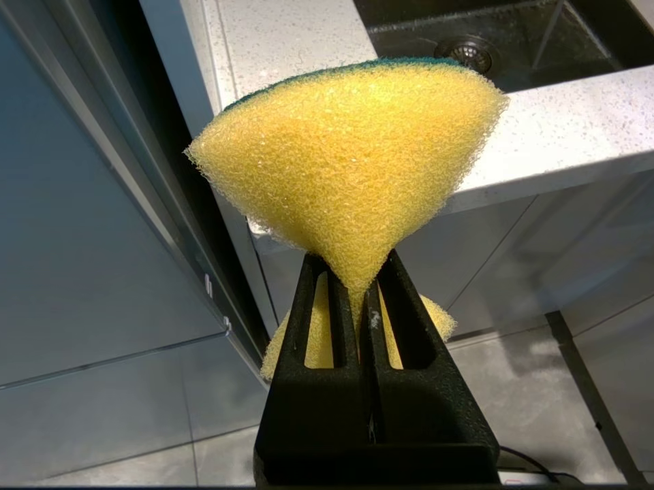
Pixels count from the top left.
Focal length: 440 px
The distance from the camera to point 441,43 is 81.6 cm.
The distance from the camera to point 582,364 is 105.4 cm.
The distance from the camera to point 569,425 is 103.7 cm.
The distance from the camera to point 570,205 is 50.3 cm.
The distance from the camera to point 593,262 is 73.5 cm.
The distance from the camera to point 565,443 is 101.9 cm.
